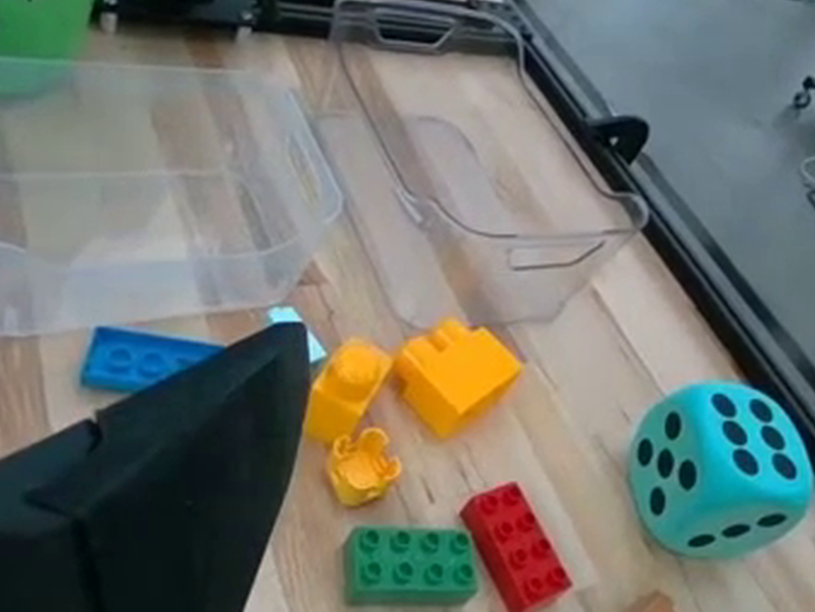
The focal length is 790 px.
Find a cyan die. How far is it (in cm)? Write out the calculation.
Location: (719, 453)
Endpoints: (635, 497), (798, 442)
Size in pixels = √((798 - 635)² + (497 - 442)²) = 172 px
Actual size ≈ 10.5 cm
Distance from the camera = focal length · actual size / size in pixels = 790 · 10.5 / 172 = 48.2 cm
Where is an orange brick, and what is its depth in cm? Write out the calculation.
Location: (455, 364)
Endpoints: (414, 408), (489, 333)
Size in pixels = √((489 - 414)² + (408 - 333)²) = 106 px
Actual size ≈ 6.9 cm
Distance from the camera = focal length · actual size / size in pixels = 790 · 6.9 / 106 = 51.4 cm
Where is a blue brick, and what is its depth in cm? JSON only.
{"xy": [134, 356], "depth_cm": 41.9}
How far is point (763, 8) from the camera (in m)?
4.791
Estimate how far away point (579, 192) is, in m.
0.742
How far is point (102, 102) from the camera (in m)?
0.524
